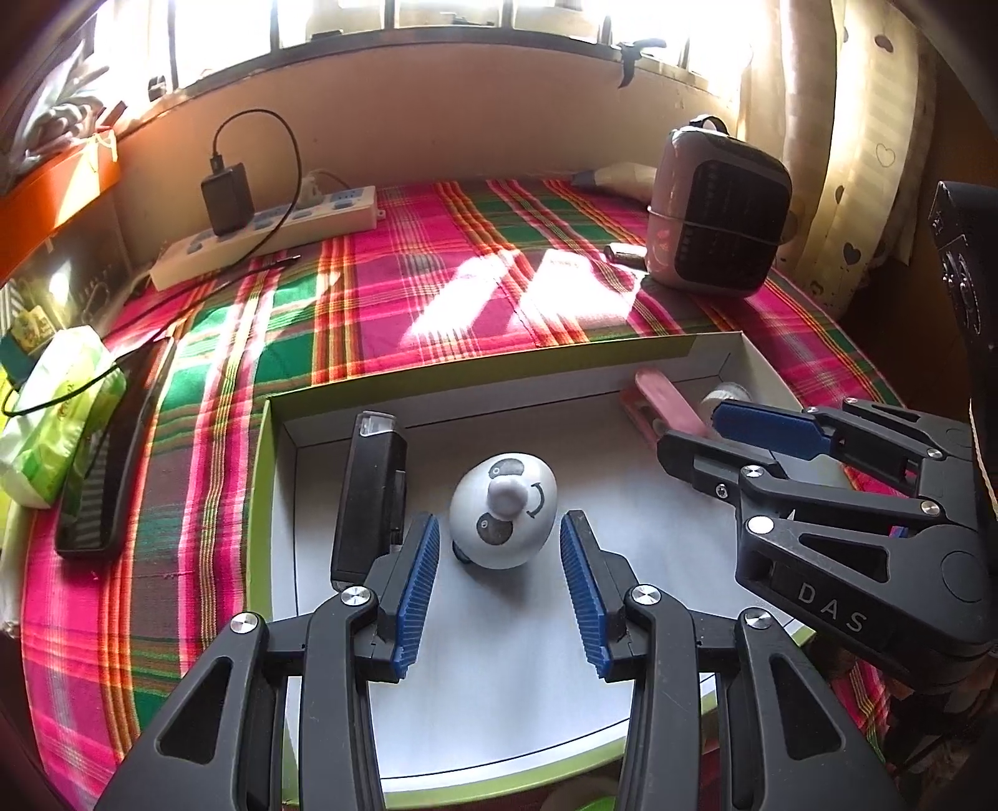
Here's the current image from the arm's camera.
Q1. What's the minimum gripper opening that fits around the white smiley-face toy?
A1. I'd put it at 1.4 in.

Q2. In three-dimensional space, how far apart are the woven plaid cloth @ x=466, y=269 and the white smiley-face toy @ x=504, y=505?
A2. Estimated: 7.8 in.

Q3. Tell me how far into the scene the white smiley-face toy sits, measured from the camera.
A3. 4.8 in or so.

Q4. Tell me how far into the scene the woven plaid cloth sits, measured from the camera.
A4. Close to 10.3 in.

